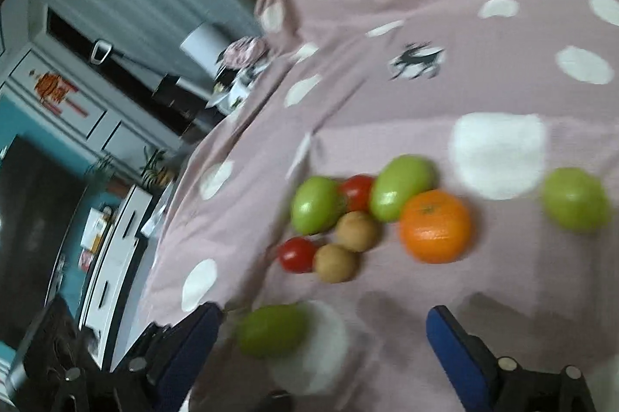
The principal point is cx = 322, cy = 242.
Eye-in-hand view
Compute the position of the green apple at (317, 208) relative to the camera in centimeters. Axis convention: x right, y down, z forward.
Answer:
[-0.6, -1.9, 19.4]
